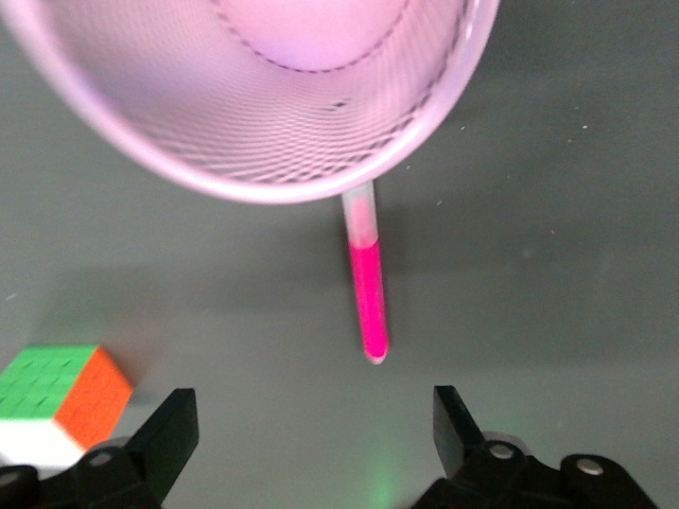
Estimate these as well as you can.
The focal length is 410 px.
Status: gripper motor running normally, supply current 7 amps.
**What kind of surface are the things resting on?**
They are on a plain, smooth grey surface.

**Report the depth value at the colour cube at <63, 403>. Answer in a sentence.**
The colour cube at <63, 403> is at a depth of 26.4 cm.

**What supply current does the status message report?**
The reported supply current is 7 amps.

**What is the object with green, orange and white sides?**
A puzzle cube

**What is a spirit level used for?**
A spirit level is used to check whether a surface is perfectly horizontal or vertical.

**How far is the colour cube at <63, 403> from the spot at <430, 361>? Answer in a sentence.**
The colour cube at <63, 403> and the spot at <430, 361> sit about 24.4 cm from each other.

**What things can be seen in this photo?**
There is a pink mesh basket, a thin tube-shaped item with a bright pink section, a puzzle cube and two black gripper fingers.

